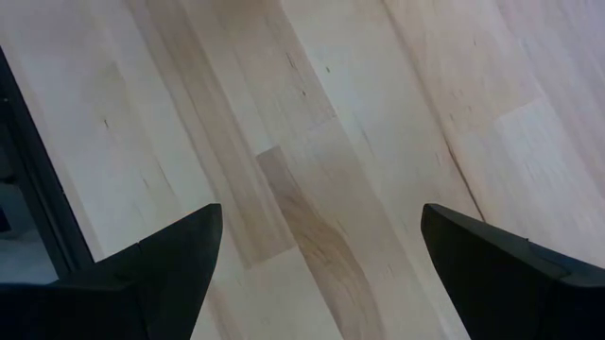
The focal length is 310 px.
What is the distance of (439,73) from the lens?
0.146 m

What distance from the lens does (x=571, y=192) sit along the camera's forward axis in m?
0.140

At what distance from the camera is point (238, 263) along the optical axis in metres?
0.154

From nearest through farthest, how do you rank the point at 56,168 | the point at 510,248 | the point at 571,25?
1. the point at 510,248
2. the point at 571,25
3. the point at 56,168

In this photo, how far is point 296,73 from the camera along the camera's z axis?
15.2 cm

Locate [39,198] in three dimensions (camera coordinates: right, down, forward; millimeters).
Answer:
(-138, 16, 160)

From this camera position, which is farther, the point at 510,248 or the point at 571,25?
the point at 571,25

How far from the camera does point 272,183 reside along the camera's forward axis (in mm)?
153

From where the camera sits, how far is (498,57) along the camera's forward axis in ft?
0.472

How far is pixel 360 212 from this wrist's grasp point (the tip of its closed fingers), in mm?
43

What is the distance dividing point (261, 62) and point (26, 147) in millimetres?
133

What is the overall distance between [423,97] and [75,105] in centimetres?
17.9

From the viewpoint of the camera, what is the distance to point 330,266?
0.149 metres

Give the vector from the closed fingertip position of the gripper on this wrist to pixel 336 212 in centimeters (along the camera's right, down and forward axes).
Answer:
(0.6, 0.3, 4.0)

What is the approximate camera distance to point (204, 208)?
0.101 m

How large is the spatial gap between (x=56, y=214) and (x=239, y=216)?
0.098 metres

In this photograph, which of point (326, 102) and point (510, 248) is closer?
point (510, 248)

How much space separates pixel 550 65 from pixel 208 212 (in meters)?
0.164

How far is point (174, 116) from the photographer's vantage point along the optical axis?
0.517 ft

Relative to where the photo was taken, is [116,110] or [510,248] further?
[116,110]

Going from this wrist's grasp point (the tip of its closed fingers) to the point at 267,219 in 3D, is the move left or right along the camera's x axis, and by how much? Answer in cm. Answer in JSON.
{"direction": "left", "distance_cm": 2.8}

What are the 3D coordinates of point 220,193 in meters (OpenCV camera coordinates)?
(-0.041, 0.012, 0.155)

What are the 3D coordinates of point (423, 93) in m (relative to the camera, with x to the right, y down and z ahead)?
(0.058, -0.036, 0.147)

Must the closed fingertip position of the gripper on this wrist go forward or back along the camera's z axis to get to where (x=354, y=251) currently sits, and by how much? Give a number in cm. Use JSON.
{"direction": "forward", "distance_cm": 3.9}

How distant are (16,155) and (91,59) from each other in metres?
0.064

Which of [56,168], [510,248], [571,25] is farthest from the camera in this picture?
[56,168]

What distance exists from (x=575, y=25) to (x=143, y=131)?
0.214 meters
